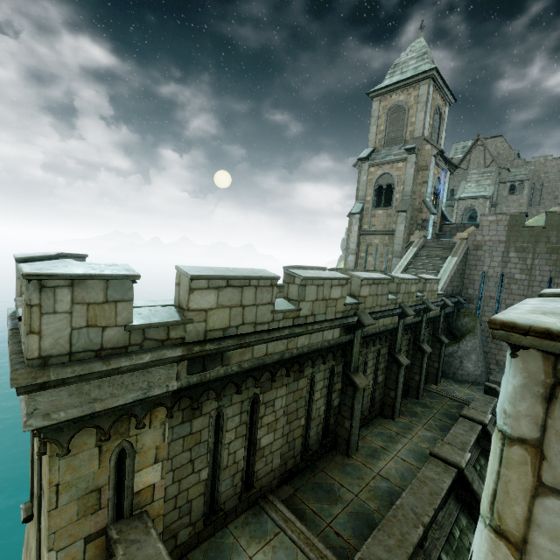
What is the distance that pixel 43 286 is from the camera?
11.8 ft

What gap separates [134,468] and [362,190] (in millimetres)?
25594

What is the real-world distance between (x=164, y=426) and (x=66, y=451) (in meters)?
1.50

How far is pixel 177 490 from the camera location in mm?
5547

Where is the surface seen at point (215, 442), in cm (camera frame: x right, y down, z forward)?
(-145, 365, 629)

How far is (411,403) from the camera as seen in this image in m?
13.3

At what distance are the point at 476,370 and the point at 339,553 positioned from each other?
15.3m

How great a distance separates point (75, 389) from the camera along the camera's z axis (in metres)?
3.96

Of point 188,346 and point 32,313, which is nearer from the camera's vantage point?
point 32,313

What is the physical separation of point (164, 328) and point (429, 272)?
17801 millimetres

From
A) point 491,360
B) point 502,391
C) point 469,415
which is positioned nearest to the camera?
point 502,391

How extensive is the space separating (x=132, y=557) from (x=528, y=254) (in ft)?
73.0

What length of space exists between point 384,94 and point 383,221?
11.4 m

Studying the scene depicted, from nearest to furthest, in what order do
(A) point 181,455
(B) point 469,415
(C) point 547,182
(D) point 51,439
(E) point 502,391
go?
(E) point 502,391 → (D) point 51,439 → (A) point 181,455 → (B) point 469,415 → (C) point 547,182

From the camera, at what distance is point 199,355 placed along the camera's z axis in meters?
5.18

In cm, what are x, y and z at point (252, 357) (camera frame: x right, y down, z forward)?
(-61, 172, 621)

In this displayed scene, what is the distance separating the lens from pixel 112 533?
4.59m

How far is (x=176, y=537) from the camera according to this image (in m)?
5.67

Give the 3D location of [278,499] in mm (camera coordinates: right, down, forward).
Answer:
(-35, 5834, 7453)

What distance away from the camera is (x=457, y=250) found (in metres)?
18.7

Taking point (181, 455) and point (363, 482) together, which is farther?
point (363, 482)

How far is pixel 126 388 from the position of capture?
4434 millimetres

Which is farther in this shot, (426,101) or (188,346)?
(426,101)
